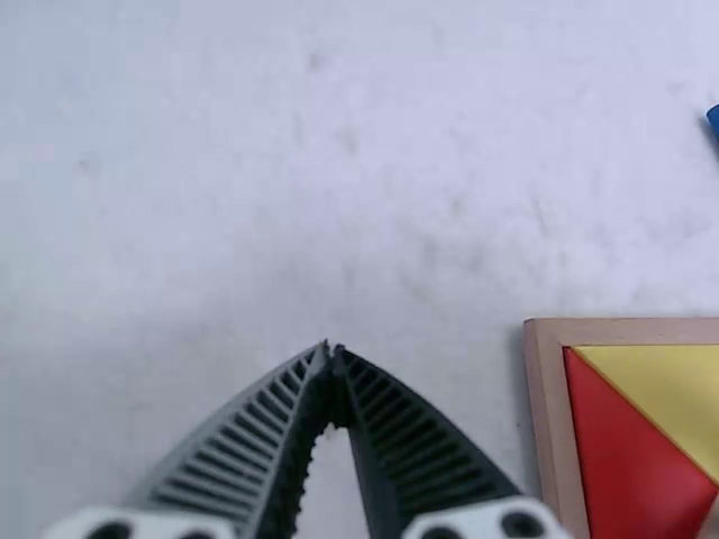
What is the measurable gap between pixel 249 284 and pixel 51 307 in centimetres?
5.3

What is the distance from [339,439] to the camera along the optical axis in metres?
0.14

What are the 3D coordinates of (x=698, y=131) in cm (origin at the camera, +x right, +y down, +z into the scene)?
(13.5, -5.1, 19.6)

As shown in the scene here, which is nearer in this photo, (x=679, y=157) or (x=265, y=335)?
(x=265, y=335)

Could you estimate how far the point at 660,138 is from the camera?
0.631ft

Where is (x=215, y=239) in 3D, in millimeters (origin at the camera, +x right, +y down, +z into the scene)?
(-40, -7, 153)

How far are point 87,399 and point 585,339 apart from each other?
145 millimetres

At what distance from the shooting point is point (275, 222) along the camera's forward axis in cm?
15.7

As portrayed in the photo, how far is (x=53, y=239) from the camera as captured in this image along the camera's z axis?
0.472 feet

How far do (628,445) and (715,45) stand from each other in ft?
0.56

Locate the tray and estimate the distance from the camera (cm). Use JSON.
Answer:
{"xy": [545, 427], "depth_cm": 15.1}

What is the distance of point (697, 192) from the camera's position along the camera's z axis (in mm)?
189

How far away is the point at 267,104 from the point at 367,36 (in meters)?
0.05

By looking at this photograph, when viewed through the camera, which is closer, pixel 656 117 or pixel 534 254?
pixel 534 254

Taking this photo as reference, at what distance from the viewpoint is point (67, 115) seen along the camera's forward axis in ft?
0.51

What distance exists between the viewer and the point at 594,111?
190mm

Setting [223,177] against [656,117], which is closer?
[223,177]

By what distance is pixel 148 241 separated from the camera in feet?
0.49
